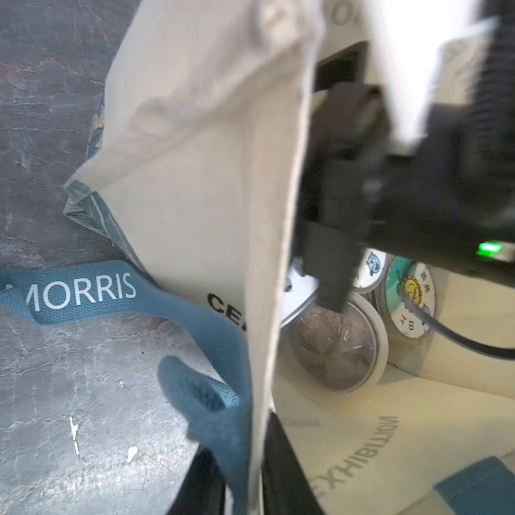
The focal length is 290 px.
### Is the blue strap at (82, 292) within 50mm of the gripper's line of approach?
Nope

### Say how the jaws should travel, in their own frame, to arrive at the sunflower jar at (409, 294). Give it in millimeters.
Right by 151mm; down by 54mm; forward by 155mm

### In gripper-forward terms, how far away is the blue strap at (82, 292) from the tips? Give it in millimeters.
116mm

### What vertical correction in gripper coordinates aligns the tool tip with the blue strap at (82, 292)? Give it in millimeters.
Down by 27mm

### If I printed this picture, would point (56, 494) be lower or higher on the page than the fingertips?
Lower

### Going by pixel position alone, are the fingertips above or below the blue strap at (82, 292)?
Below

